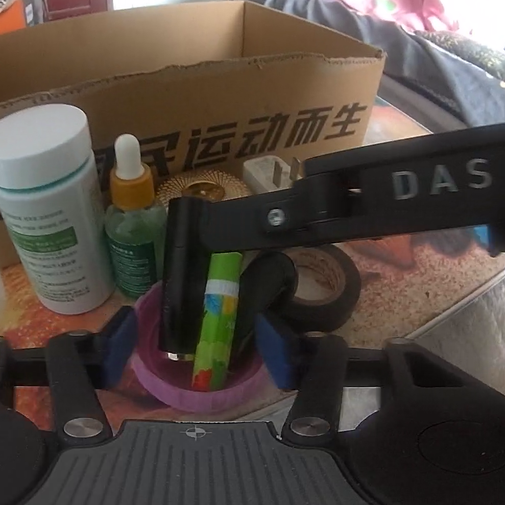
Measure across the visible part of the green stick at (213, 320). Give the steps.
Actual size ≈ 1.4 cm
Edge pixels: (202, 319), (234, 324)
Size in pixels = sqrt((234 - 202)^2 + (324 - 319)^2) = 32 px
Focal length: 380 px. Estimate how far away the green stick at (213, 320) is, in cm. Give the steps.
Depth = focal length * actual size / size in pixels = 380 * 1.4 / 32 = 16.6 cm
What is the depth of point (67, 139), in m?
0.144
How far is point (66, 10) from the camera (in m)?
1.680
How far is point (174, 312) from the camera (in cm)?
16.9
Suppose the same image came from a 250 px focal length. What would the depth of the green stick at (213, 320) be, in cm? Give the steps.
Depth = focal length * actual size / size in pixels = 250 * 1.4 / 32 = 10.9 cm
